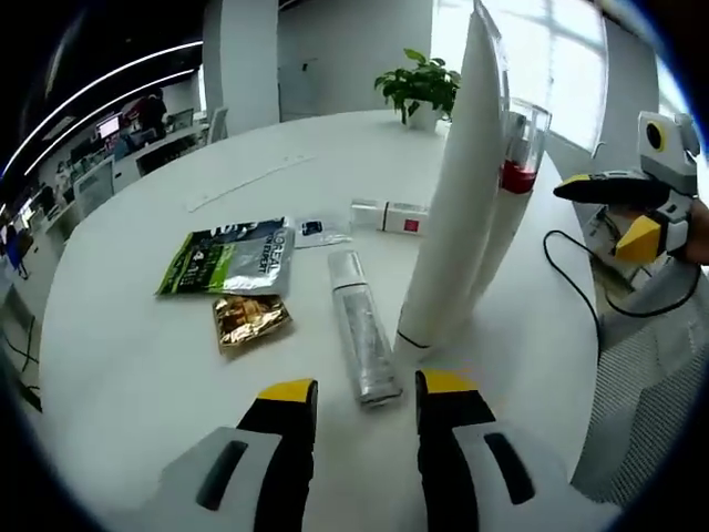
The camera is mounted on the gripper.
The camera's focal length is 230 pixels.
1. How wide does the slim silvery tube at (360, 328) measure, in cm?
2.8 cm
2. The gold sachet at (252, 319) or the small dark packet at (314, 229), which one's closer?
the gold sachet
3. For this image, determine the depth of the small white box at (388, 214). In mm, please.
251 mm
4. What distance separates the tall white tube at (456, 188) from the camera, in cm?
6.4 cm
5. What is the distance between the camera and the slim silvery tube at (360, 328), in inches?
5.7 in
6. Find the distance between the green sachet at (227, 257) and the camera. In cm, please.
22.1 cm
